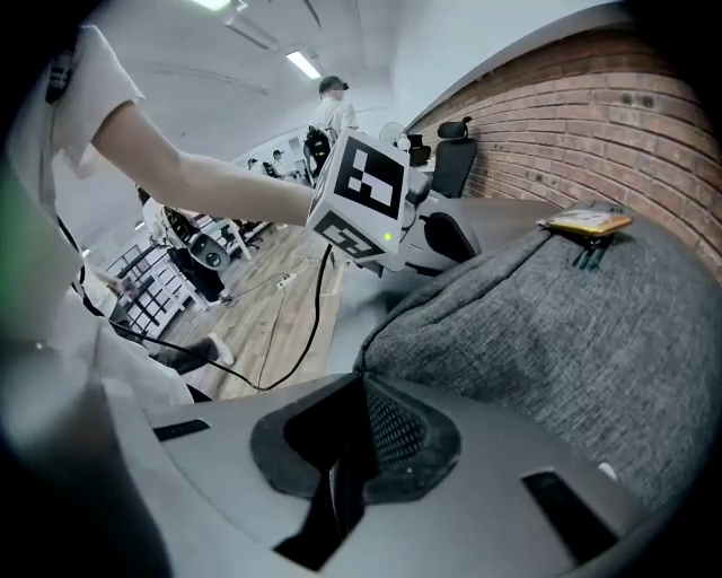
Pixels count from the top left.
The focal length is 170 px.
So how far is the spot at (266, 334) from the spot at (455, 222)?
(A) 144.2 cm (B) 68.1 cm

(A)

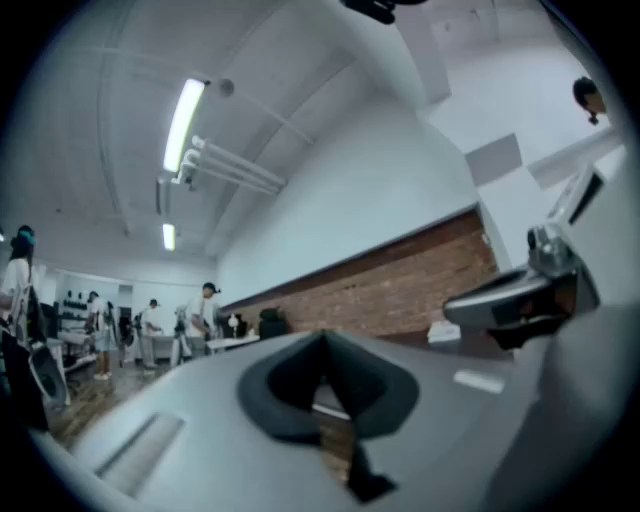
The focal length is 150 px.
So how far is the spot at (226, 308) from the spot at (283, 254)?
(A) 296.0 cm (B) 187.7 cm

(A)

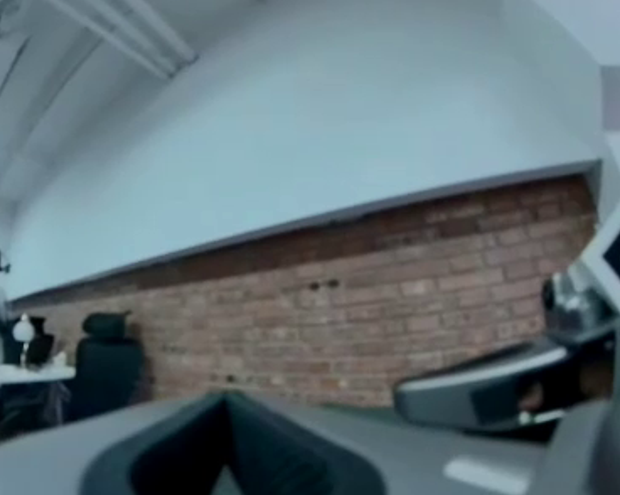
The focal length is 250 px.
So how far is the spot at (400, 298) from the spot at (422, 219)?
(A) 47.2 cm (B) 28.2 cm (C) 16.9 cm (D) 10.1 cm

(B)

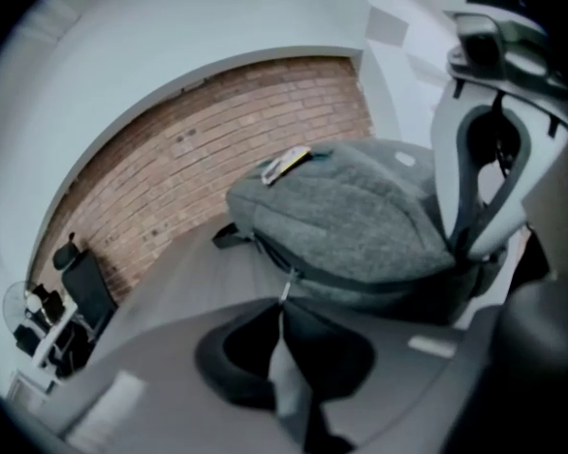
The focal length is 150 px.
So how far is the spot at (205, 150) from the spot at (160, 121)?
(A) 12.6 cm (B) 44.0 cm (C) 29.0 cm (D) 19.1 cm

(C)

